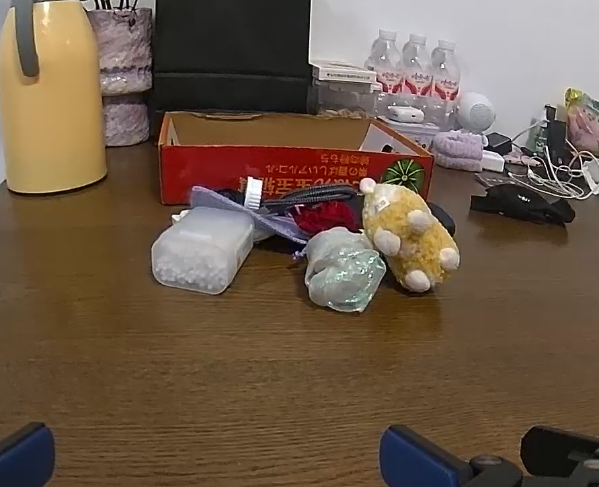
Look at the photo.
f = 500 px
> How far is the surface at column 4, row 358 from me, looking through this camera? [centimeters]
Approximately 28.1 centimeters.
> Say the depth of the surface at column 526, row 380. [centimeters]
Approximately 32.2 centimeters.
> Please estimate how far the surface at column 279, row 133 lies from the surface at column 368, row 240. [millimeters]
Approximately 413 millimeters.
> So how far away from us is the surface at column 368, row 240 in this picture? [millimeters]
Approximately 380 millimeters.
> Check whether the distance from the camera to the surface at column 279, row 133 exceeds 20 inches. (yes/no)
Yes.
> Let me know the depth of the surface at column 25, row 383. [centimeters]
Approximately 26.4 centimeters.
